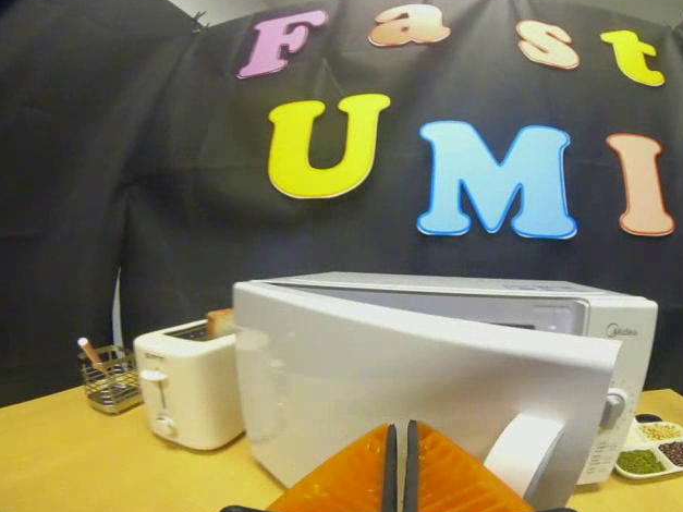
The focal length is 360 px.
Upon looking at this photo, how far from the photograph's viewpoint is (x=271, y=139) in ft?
2.815

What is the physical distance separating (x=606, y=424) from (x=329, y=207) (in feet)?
2.270

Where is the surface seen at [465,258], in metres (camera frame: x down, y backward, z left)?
(0.004, -0.687, -0.248)

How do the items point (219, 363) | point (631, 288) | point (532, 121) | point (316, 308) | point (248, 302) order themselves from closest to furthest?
1. point (316, 308)
2. point (248, 302)
3. point (219, 363)
4. point (631, 288)
5. point (532, 121)

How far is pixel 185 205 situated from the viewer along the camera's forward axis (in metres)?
0.877

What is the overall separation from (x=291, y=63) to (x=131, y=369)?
3.140 feet

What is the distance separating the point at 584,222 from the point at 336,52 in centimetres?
83.4

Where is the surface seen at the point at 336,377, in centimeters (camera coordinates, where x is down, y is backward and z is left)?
(7.8, -19.1, 0.5)

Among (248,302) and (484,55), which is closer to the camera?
(248,302)

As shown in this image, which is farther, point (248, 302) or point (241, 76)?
point (241, 76)

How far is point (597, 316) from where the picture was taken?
22.8 cm

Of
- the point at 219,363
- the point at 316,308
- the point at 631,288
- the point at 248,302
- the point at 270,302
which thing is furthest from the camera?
the point at 631,288

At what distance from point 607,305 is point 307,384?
0.242 m

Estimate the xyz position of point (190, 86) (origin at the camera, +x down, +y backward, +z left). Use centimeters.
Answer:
(-63.4, -97.1, 52.3)

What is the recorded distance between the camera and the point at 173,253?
87.4cm

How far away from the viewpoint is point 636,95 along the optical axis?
62.2 cm

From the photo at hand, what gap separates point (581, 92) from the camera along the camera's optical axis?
26.32 inches

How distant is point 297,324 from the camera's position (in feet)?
0.743

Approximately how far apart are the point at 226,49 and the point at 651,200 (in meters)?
1.361

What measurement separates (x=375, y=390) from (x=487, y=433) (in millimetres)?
62

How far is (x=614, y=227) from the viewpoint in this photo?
1.977 ft

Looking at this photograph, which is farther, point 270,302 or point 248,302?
point 248,302

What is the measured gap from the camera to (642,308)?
8.50 inches
